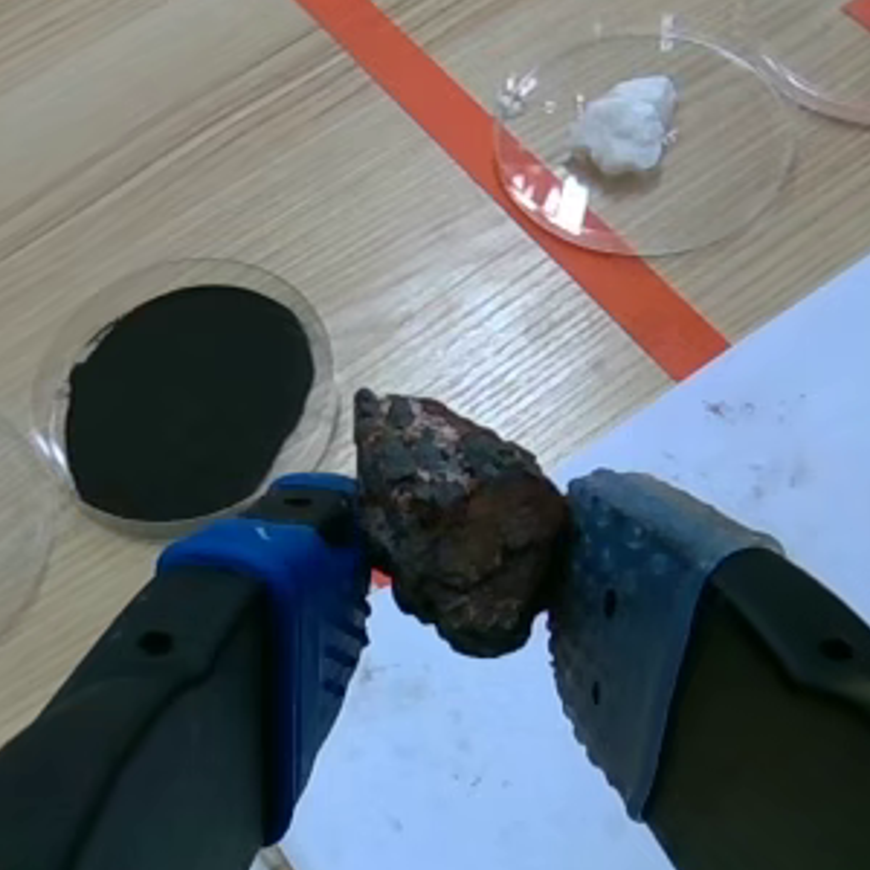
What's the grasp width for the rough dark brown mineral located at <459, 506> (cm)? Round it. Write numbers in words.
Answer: three centimetres
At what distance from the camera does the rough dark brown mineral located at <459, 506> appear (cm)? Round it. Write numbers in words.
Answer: thirteen centimetres
